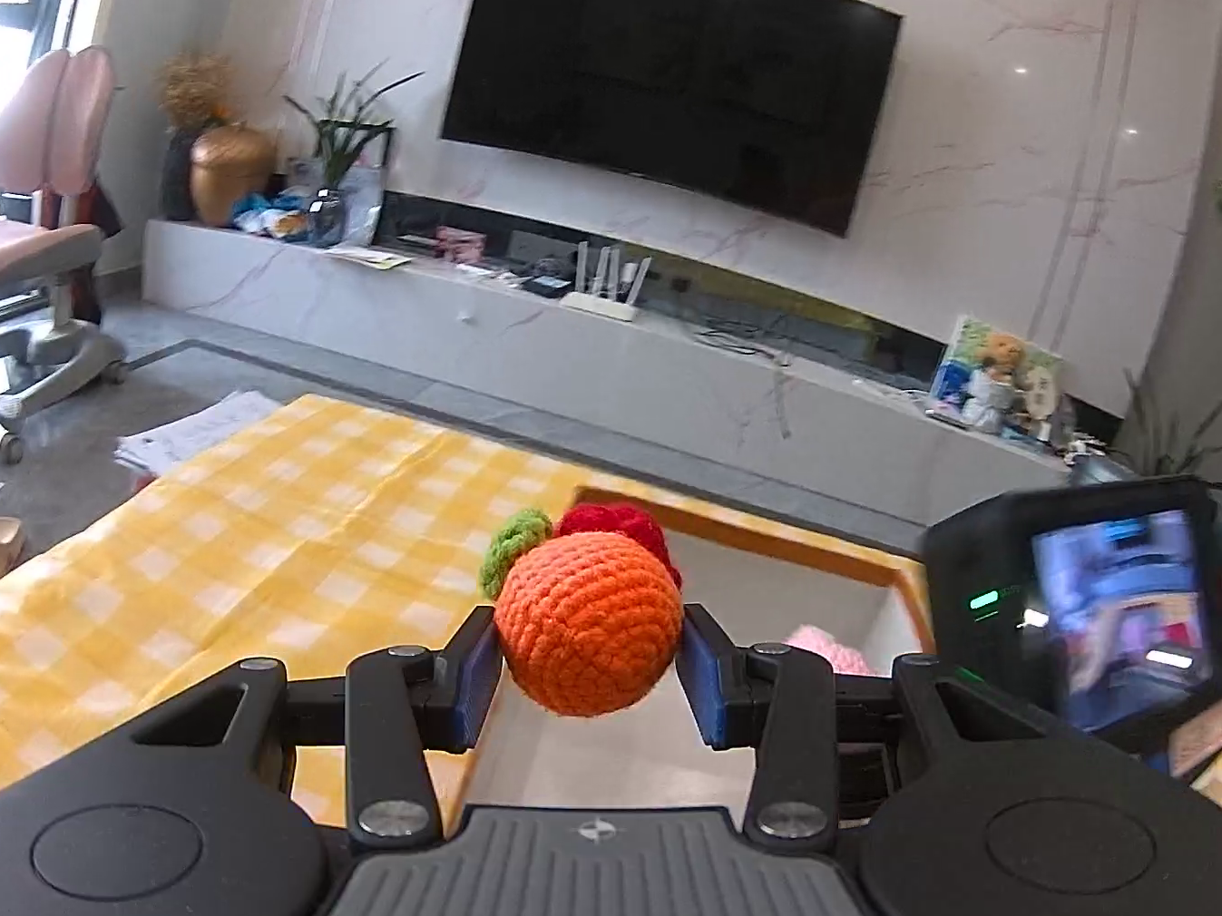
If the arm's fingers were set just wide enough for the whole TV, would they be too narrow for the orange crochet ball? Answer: no
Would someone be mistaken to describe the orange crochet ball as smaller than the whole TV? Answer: no
